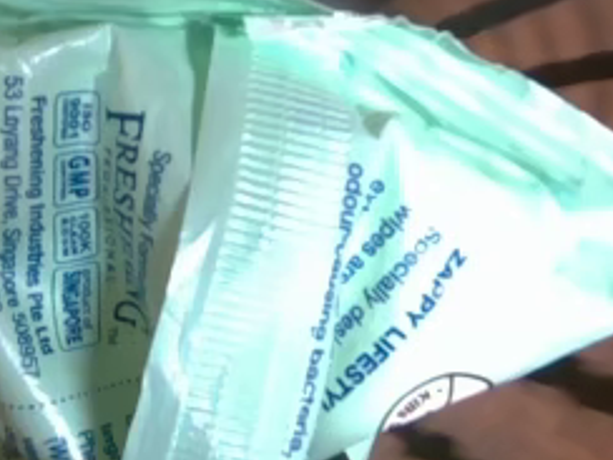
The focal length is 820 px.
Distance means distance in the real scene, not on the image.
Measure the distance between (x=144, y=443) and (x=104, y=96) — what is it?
0.029 m

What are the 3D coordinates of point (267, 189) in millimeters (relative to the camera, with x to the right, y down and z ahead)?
(-3, -3, 64)

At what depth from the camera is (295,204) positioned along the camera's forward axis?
65 mm

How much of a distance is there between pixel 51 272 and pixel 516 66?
0.907 ft

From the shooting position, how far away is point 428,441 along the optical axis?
0.253m

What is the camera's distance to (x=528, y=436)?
0.228 meters

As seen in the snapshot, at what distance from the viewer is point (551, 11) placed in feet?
0.956

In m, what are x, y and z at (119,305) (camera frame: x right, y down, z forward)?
(-0.016, 0.007, 0.069)

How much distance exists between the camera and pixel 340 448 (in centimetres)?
7.2

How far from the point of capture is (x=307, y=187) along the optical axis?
0.212 feet

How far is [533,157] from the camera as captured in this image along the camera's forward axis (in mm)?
81

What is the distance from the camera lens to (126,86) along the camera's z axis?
0.067 m

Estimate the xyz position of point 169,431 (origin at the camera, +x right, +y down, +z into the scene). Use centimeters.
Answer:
(-1.1, 1.5, 6.3)

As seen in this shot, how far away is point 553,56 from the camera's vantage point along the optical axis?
302 mm
